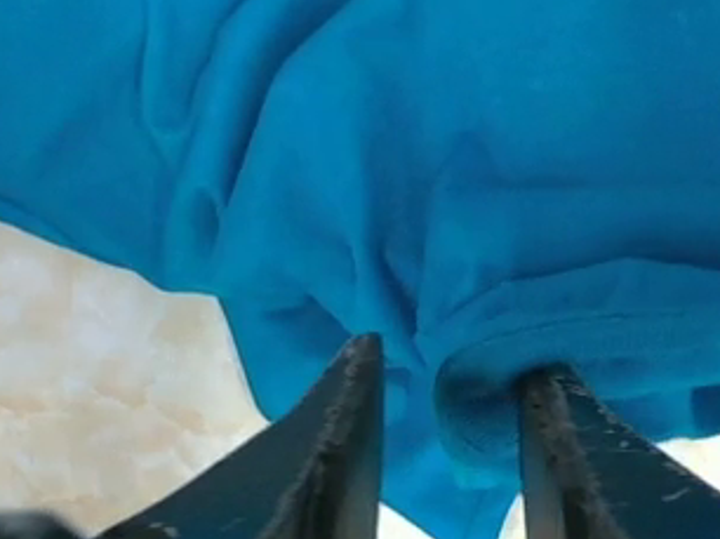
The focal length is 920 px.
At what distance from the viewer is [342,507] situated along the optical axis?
9.3 centimetres

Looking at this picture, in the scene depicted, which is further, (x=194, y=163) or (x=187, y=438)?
(x=187, y=438)

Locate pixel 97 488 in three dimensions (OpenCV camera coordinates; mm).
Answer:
(-91, 77, 334)

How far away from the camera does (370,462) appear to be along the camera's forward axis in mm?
122

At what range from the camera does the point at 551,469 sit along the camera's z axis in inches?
3.78

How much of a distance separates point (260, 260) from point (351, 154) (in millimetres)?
41

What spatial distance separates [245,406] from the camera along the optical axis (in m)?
0.329

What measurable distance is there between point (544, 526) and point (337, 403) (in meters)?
0.030

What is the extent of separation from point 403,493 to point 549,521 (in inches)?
8.23

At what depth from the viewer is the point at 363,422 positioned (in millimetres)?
115

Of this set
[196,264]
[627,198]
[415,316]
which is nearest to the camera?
[627,198]

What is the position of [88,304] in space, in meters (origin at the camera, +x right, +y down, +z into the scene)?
(-0.093, 0.012, 0.329)

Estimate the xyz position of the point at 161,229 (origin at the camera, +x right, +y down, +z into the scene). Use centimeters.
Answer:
(-6.3, -1.3, 30.1)

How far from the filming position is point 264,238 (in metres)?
0.267

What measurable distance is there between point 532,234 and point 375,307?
56mm

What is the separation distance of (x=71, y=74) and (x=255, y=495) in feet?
0.790

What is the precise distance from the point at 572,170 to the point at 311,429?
6.00 inches

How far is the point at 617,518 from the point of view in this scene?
0.079 metres

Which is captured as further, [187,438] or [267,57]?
[187,438]

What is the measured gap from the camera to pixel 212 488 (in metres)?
0.091

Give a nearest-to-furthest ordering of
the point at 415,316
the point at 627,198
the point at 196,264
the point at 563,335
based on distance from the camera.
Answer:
the point at 563,335 < the point at 627,198 < the point at 415,316 < the point at 196,264

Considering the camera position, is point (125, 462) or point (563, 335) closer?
point (563, 335)

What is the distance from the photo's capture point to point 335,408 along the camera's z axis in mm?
115
